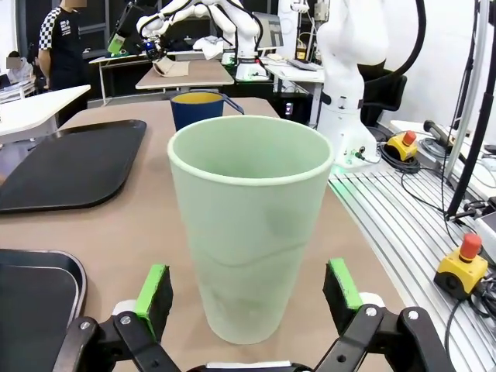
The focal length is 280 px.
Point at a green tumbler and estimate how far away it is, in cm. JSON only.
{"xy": [246, 224], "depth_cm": 11.9}
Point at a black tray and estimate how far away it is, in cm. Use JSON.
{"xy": [42, 282], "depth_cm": 22.5}
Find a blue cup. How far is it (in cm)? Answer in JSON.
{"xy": [191, 106], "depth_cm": 35.4}
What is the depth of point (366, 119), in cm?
271.5
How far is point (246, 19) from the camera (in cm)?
150.7
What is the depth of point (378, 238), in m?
0.52
